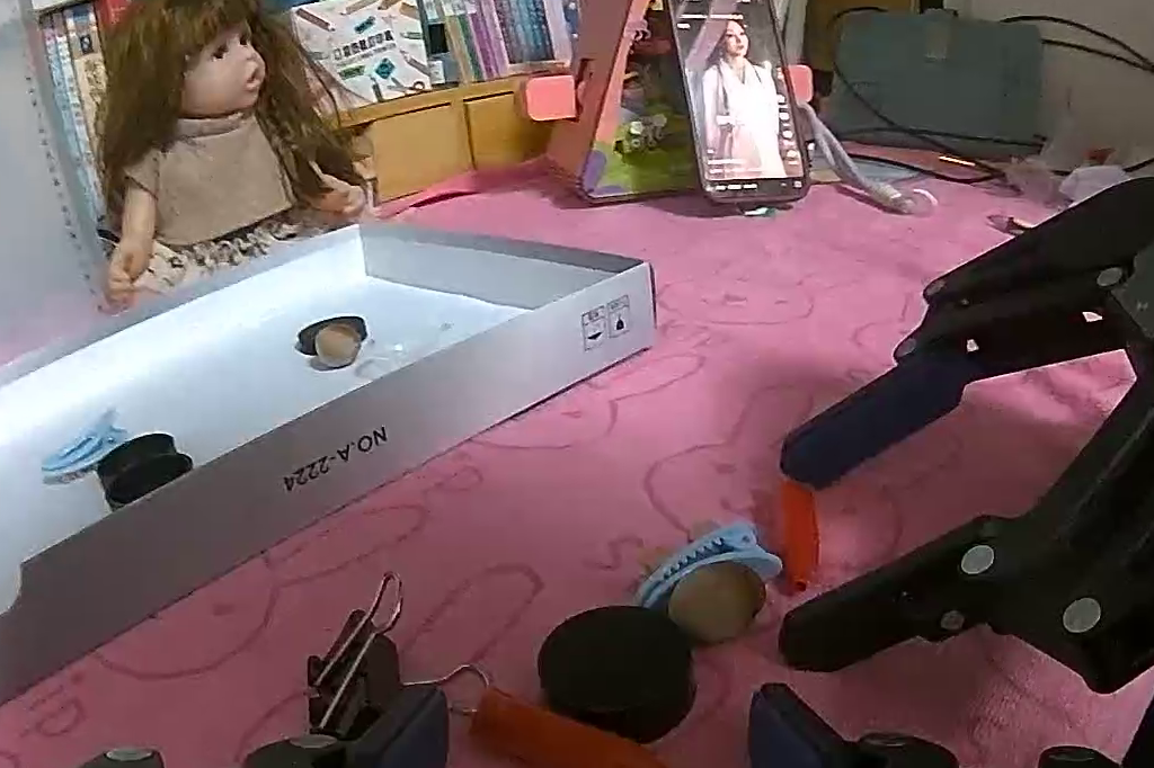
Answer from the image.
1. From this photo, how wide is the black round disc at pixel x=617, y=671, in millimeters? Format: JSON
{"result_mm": 34}
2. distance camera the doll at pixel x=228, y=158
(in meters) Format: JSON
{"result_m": 0.477}
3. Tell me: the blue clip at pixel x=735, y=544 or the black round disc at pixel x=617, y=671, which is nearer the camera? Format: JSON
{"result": "black round disc"}
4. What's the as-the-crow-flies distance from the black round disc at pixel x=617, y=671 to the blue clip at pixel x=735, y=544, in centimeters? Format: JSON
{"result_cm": 4.8}
